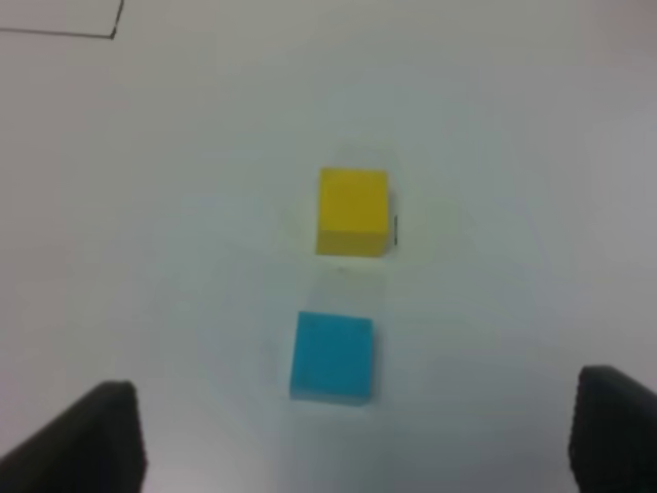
With the yellow cube seen at [354, 211] as the fixed target, is the blue cube seen at [331, 355] moved down or up in the image? Return JSON.
=> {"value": "up"}
Which sideways direction, as seen in the image, moves the gripper toward the yellow cube seen at [354, 211]? Return JSON.
=> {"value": "right"}
